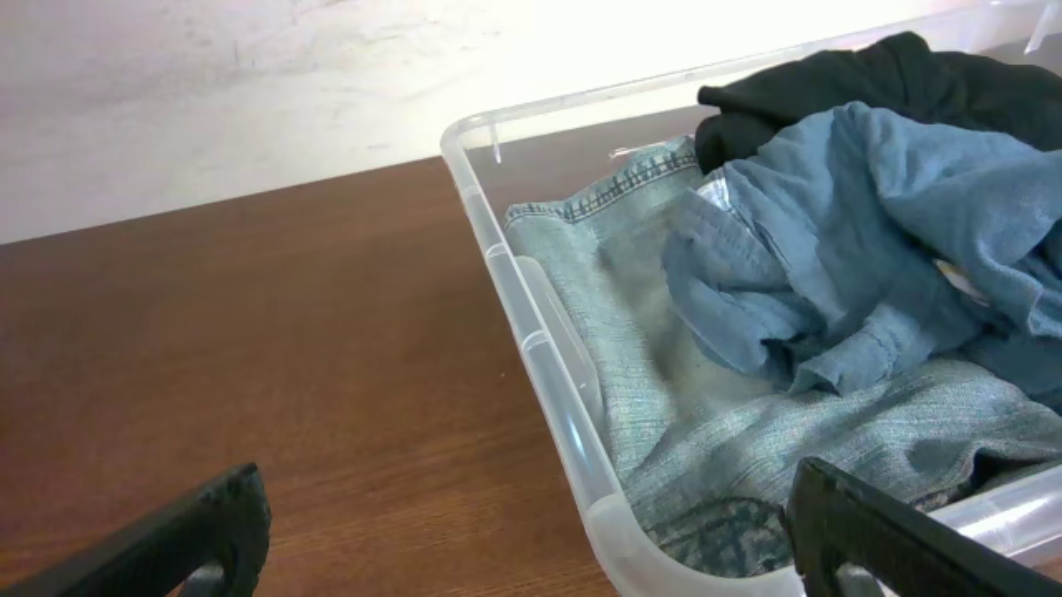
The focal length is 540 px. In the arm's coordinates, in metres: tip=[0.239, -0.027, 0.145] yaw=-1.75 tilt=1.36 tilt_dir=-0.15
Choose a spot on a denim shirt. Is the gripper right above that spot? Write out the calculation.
Denim shirt: at (863, 234)
Going straight down, the gripper lands: below the image
Gap right in the image ≈ 0.118 m
Gap up in the image ≈ 0.116 m
Image right, in the arm's axes = (cos(yaw), sin(yaw)) = (cos(-1.75), sin(-1.75)) = (-0.178, -0.984)
Image up, in the arm's axes = (-sin(yaw), cos(yaw)) = (0.984, -0.178)
Move = gap right * image right + gap up * image up = 0.118 * (-0.178, -0.984) + 0.116 * (0.984, -0.178) = (0.093, -0.137) m
Target = tip + move = (0.239, -0.027) + (0.093, -0.137) = (0.332, -0.164) m
Length of the move = sqrt(0.093^2 + (-0.137)^2) = 0.166 m
Lined up (within 0.02 m)? 0.166 >= 0.02, so no
